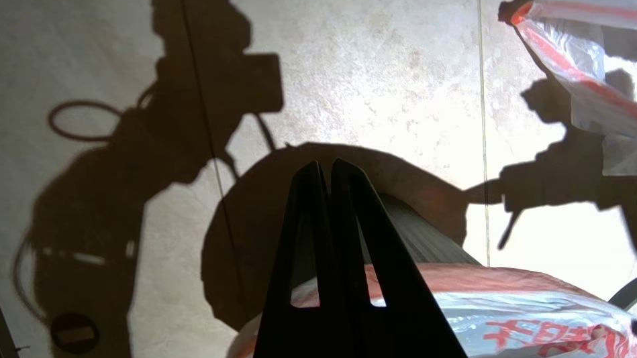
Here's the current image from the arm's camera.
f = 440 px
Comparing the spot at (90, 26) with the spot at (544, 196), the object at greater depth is the spot at (544, 196).
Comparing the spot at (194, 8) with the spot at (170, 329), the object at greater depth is the spot at (170, 329).
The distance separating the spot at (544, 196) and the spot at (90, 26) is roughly 0.53 metres.
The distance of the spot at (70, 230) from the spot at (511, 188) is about 0.52 metres.
